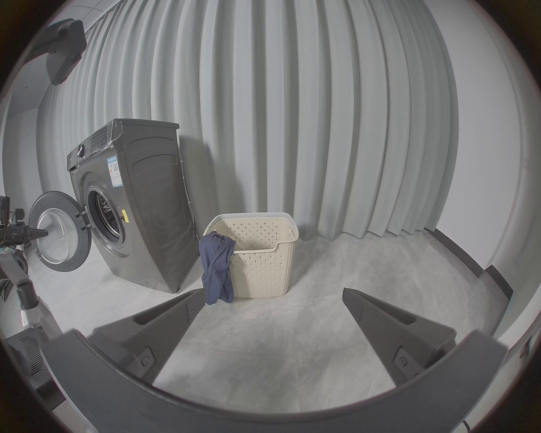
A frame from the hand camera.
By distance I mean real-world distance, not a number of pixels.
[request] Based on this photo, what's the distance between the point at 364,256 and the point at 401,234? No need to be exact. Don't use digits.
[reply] six hundred thirty-five millimetres
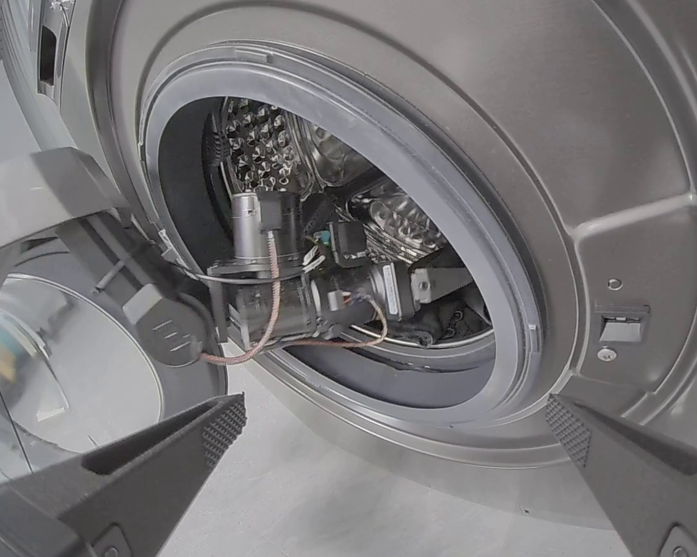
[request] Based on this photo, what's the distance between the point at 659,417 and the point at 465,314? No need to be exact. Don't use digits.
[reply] two hundred thirty-one millimetres
